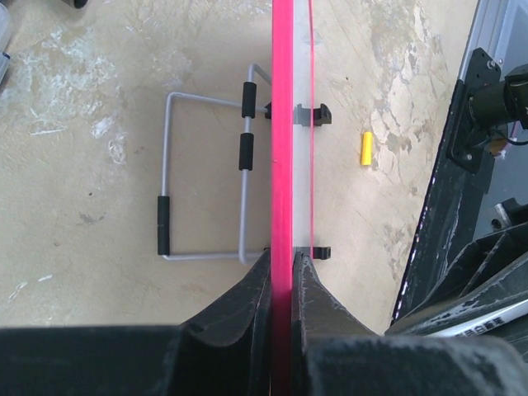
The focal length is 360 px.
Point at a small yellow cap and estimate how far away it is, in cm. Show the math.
Position in the image: (366, 144)
Opposite edges: (366, 165), (367, 132)
Apparent size = sqrt((367 - 366)^2 + (165 - 132)^2) = 33 px
Actual size: about 4.2 cm
Distance = focal length * actual size / apparent size = 360 * 4.2 / 33 = 45.8 cm
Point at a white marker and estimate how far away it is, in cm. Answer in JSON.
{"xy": [491, 321], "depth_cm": 14.6}
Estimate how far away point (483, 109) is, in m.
0.524
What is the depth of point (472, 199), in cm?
55.2
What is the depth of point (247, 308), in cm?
8.6
